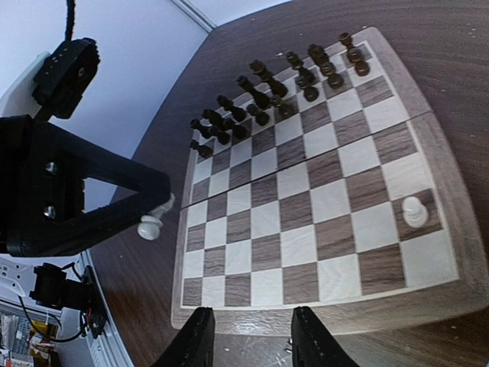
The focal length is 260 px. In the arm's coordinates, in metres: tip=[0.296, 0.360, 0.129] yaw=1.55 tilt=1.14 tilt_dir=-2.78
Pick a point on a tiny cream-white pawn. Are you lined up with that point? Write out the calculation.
Tiny cream-white pawn: pixel (415, 212)
Where the gripper would land if lowered straight down: (338, 319)
Offset right in the image ~ 0.067 m
Offset up in the image ~ 0.049 m
Image right, in the arm's axes = (cos(yaw), sin(yaw)) = (cos(1.55), sin(1.55)) = (0.021, 1.000)
Image up, in the arm's axes = (-sin(yaw), cos(yaw)) = (-1.000, 0.021)
Move = offset right * image right + offset up * image up = 0.067 * (0.021, 1.000) + 0.049 * (-1.000, 0.021) = (-0.048, 0.068) m
Target = tip + move = (0.296, 0.360) + (-0.048, 0.068) = (0.248, 0.428) m
Length of the move = sqrt((-0.048)**2 + 0.068**2) = 0.083 m
Lined up (within 0.02 m)? 0.083 >= 0.02, so no
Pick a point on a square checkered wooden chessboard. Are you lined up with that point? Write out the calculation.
Square checkered wooden chessboard: pixel (296, 223)
Where the gripper would land if lowered straight down: (338, 319)
Offset right in the image ~ -0.024 m
Offset up in the image ~ 0.080 m
Image right, in the arm's axes = (cos(yaw), sin(yaw)) = (cos(1.55), sin(1.55)) = (0.021, 1.000)
Image up, in the arm's axes = (-sin(yaw), cos(yaw)) = (-1.000, 0.021)
Move = offset right * image right + offset up * image up = -0.024 * (0.021, 1.000) + 0.080 * (-1.000, 0.021) = (-0.081, -0.022) m
Target = tip + move = (0.296, 0.360) + (-0.081, -0.022) = (0.215, 0.338) m
Length of the move = sqrt((-0.081)**2 + (-0.022)**2) = 0.084 m
Lined up (within 0.02 m)? 0.084 >= 0.02, so no
